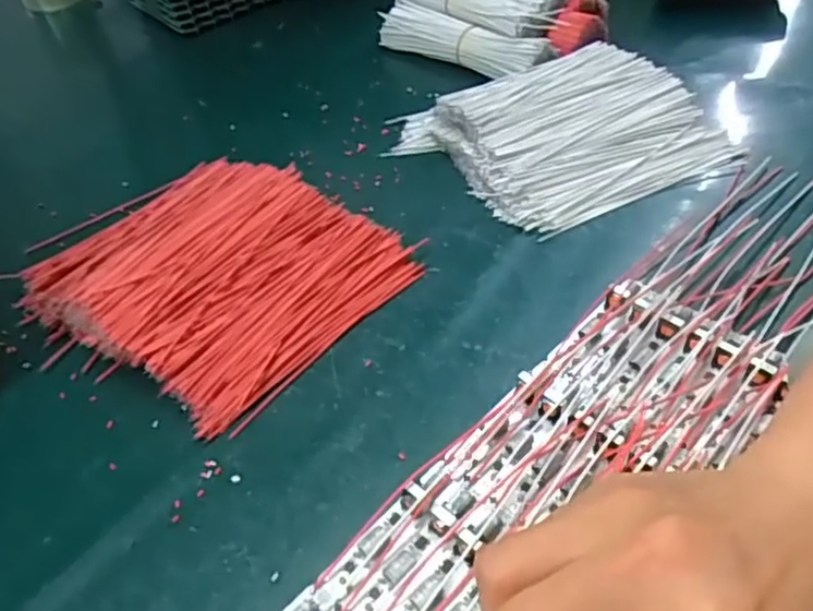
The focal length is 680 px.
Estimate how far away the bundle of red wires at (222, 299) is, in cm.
38.7
